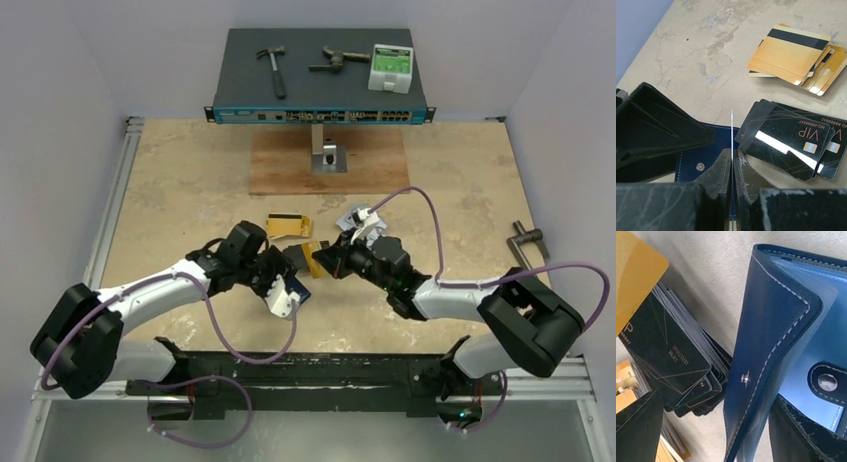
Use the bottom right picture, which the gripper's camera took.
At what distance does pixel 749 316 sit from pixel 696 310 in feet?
0.279

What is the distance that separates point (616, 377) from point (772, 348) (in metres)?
0.204

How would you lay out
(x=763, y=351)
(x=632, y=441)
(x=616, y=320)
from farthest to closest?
(x=616, y=320), (x=763, y=351), (x=632, y=441)

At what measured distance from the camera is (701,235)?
193 mm

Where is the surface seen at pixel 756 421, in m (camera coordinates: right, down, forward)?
(0.010, 0.030, 0.124)

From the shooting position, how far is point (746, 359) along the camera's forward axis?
136mm

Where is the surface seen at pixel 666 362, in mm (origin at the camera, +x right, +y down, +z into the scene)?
(-43, 10, 202)

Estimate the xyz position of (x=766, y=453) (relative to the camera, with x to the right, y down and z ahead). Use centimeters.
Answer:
(2.5, 7.6, 21.6)

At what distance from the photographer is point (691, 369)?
19.1 centimetres

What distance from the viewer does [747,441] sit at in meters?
0.132

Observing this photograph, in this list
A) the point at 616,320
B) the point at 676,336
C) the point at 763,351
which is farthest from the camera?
the point at 676,336

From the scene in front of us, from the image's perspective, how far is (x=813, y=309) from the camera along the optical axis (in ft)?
0.312

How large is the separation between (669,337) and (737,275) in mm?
58

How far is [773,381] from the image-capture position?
113mm

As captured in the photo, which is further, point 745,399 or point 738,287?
point 738,287

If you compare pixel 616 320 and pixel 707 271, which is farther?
pixel 707 271

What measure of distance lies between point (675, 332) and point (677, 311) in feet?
0.061

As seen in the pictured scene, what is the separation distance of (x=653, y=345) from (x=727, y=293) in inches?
2.36

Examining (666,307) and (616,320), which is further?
(666,307)

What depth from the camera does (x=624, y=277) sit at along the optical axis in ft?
0.430

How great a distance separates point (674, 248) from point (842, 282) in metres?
0.116

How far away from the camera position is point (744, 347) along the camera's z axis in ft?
0.461

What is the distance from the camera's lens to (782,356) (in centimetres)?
10.5
